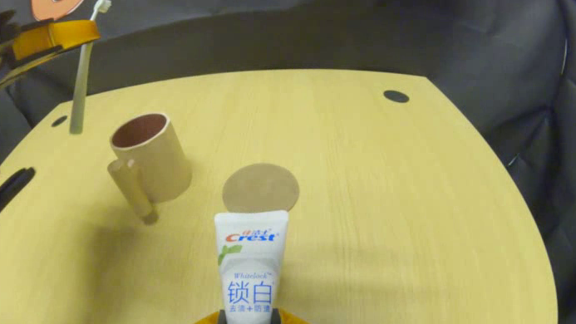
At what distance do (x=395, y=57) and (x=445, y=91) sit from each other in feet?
0.608

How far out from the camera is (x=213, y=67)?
63.9 cm

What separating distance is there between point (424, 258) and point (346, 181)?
0.145m

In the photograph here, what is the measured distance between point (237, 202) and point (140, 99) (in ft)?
1.501

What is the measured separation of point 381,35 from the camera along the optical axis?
55.7cm

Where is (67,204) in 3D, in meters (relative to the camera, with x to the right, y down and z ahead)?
(-0.347, 0.059, 0.327)

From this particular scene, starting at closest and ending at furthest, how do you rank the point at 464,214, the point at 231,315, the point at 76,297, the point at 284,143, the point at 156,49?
the point at 231,315, the point at 76,297, the point at 464,214, the point at 284,143, the point at 156,49

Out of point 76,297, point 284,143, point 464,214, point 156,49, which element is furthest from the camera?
point 156,49

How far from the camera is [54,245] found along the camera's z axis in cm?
26.6

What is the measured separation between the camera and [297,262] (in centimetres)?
25.8

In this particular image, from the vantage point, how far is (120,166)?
0.788 ft

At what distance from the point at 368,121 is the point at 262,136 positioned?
0.597ft

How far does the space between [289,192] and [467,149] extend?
327 millimetres

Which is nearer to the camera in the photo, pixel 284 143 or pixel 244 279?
pixel 244 279

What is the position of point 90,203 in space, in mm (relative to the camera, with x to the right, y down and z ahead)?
(-292, 58, 327)

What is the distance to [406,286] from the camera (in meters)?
0.231

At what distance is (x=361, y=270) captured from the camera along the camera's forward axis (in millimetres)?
248

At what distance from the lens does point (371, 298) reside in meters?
0.223

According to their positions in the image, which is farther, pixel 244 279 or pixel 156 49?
pixel 156 49

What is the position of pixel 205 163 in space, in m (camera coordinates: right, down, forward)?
(-0.117, -0.001, 0.382)

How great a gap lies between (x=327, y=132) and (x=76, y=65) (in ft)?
2.373

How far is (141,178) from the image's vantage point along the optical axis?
290mm
